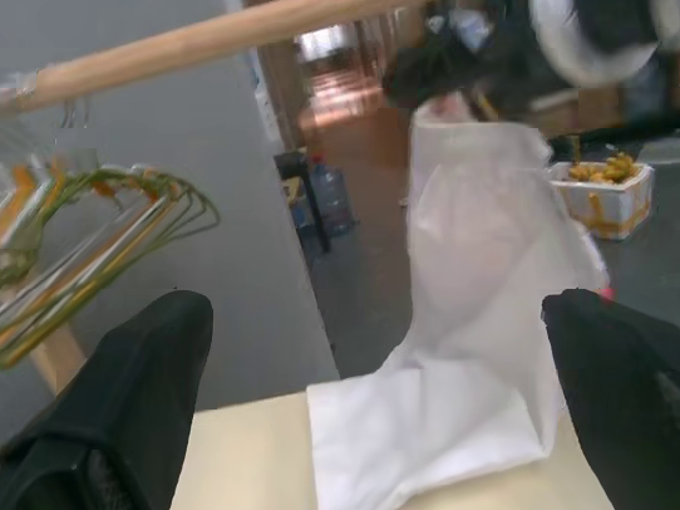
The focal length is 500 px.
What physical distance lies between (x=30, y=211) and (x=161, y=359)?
36.3 cm

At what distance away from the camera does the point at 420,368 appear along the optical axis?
0.43 metres

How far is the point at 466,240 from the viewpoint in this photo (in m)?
0.34

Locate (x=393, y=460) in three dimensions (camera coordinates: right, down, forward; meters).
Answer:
(0.039, 0.151, 0.357)

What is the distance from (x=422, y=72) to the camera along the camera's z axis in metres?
0.25

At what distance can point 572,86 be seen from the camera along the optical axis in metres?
0.21

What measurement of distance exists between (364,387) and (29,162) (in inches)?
13.17

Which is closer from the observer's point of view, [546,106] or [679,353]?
[679,353]

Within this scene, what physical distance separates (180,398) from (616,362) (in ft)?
0.23

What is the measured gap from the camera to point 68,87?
313 millimetres

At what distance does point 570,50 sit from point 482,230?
153mm

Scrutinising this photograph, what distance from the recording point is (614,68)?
196 mm

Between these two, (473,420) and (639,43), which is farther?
(473,420)

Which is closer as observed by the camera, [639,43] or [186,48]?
[639,43]

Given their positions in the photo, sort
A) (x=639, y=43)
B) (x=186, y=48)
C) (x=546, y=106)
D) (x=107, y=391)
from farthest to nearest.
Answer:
(x=186, y=48)
(x=546, y=106)
(x=639, y=43)
(x=107, y=391)

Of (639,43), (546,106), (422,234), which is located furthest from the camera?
(422,234)

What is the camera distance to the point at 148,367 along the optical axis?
0.07 metres

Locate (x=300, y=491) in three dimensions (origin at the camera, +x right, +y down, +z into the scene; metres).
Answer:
(-0.029, 0.172, 0.351)

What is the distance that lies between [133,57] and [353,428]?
0.31 meters

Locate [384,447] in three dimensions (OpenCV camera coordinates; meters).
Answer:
(0.034, 0.147, 0.370)

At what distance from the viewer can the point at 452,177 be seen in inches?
12.95

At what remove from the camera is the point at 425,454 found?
0.35m

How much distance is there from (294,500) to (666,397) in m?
0.33
